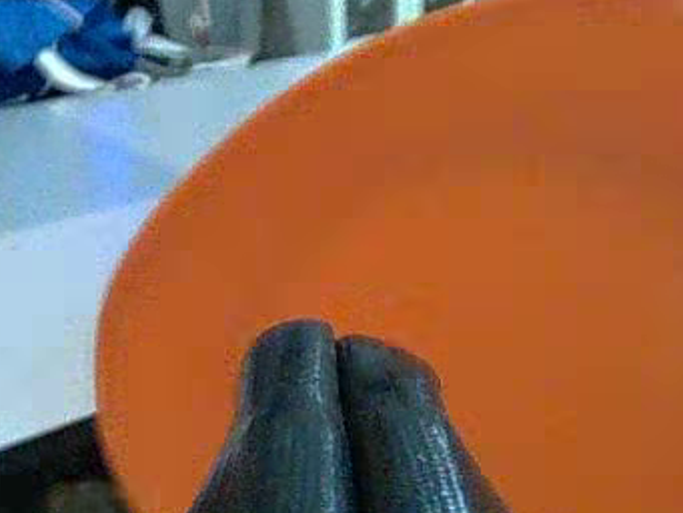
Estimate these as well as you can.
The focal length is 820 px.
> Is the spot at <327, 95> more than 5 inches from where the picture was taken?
yep
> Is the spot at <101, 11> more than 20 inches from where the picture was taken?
yep
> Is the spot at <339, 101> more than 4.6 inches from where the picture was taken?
yep
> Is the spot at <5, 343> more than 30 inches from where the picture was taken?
nope
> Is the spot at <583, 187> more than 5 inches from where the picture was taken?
yep
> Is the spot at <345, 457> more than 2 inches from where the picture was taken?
yep
